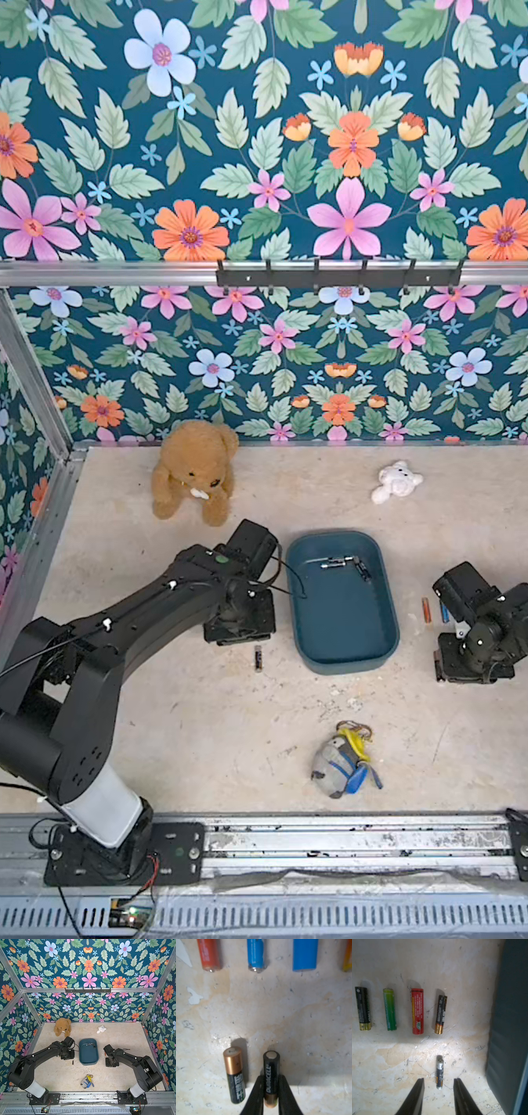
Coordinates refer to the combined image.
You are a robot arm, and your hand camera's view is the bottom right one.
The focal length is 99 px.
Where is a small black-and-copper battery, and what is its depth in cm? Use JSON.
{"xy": [441, 1014], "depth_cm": 11.4}
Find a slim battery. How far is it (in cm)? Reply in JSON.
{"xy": [440, 1071], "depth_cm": 13.4}
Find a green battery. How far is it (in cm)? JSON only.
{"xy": [390, 1009], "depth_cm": 10.6}
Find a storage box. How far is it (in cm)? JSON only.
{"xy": [525, 1015], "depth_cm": 7.5}
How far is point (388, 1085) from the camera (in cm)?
14.0
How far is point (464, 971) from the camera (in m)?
0.114
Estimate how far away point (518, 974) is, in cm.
8.3
